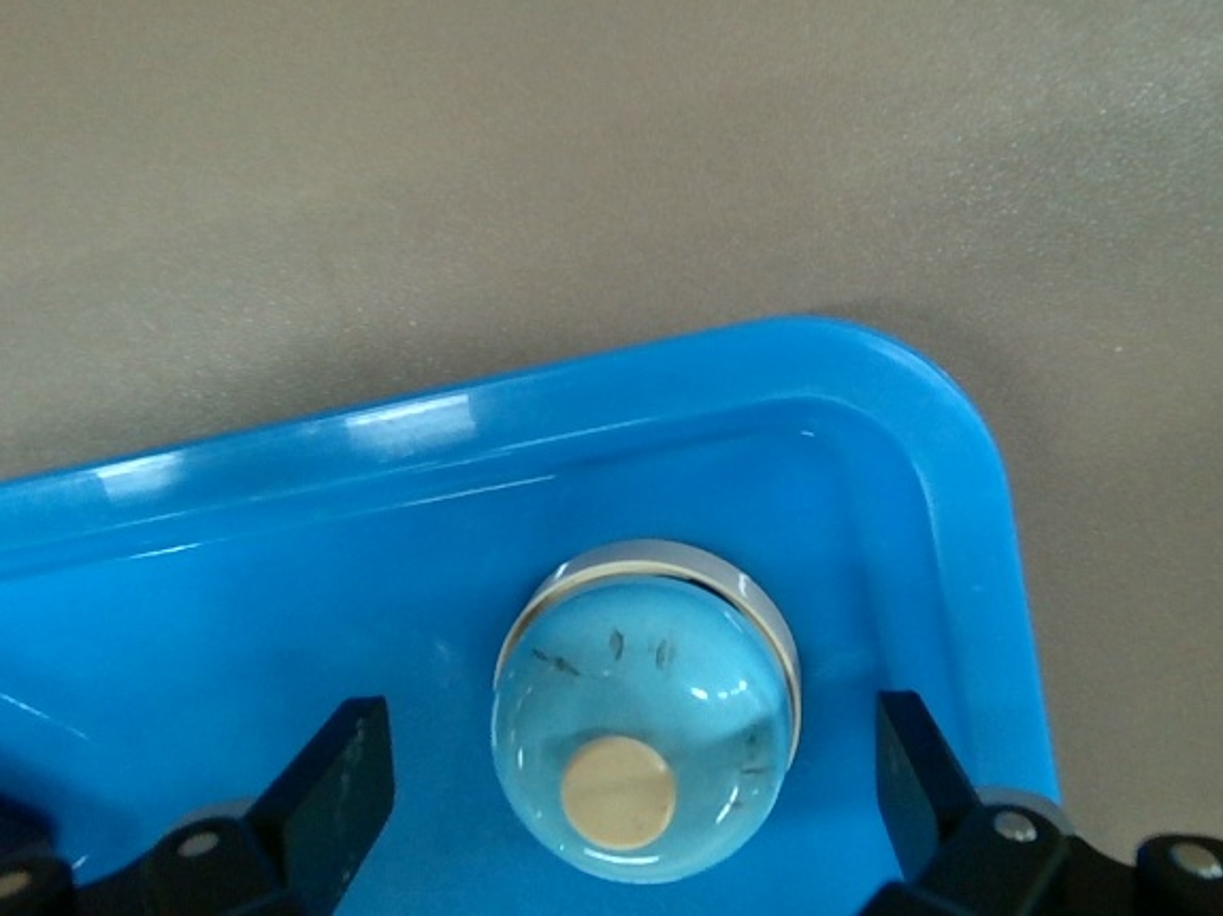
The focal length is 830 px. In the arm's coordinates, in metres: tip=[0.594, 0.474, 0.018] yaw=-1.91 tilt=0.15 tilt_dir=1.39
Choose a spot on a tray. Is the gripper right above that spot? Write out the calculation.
Tray: pixel (205, 591)
Going straight down, the gripper lands at: (632, 708)
Offset right in the picture ~ -0.104 m
Offset up in the picture ~ 0.014 m
Picture right, in the arm's axes = (cos(yaw), sin(yaw)) = (cos(-1.91), sin(-1.91)) = (-0.333, -0.943)
Picture up, in the arm's axes = (-sin(yaw), cos(yaw)) = (0.943, -0.333)
Move = offset right * picture right + offset up * picture up = -0.104 * (-0.333, -0.943) + 0.014 * (0.943, -0.333) = (0.048, 0.093) m
Target = tip + move = (0.594, 0.474) + (0.048, 0.093) = (0.642, 0.567) m
Distance to move = sqrt(0.048**2 + 0.093**2) = 0.105 m
Lined up (within 0.02 m)? 0.105 >= 0.02, so no
